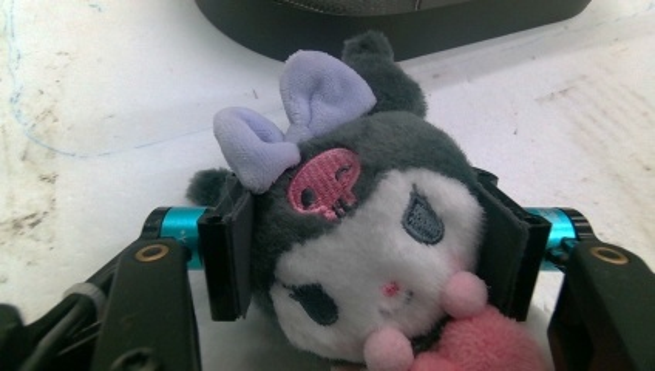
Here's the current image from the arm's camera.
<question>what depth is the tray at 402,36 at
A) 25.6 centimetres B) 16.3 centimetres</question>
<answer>B</answer>
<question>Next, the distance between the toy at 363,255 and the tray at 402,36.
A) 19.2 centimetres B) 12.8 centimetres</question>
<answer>B</answer>
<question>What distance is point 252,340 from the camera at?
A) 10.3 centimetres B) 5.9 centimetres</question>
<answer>A</answer>
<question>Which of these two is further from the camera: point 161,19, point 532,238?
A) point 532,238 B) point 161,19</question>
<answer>B</answer>
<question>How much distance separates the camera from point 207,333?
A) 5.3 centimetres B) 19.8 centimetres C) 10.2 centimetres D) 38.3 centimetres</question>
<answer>C</answer>
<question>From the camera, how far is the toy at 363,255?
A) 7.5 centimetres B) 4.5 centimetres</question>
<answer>A</answer>
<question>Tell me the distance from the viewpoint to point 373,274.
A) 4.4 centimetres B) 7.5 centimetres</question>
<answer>B</answer>
